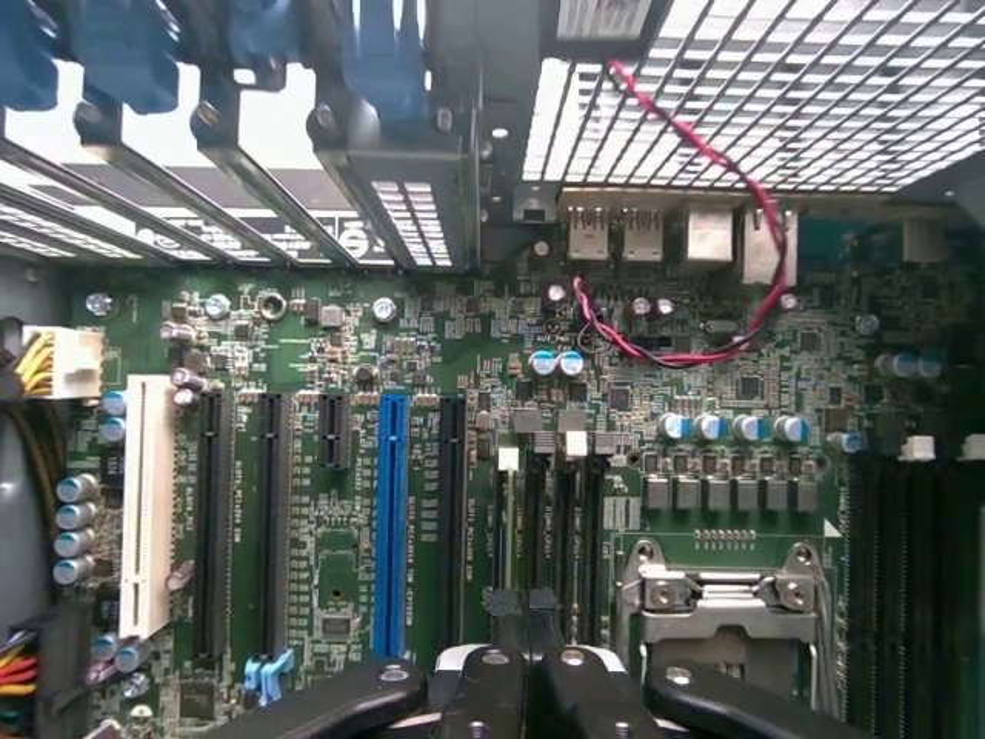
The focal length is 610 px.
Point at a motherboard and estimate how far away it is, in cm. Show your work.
Location: (350, 462)
Endpoints: (94, 493), (849, 467)
Span in the image = √((849 - 94)² + (493 - 467)²) = 755 px
Real span ≈ 26.7 cm
Depth = focal length · real span / span in the image = 610 · 26.7 / 755 = 21.6 cm
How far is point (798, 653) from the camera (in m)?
0.210
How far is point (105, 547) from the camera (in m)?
0.211
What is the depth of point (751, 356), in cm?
21.6
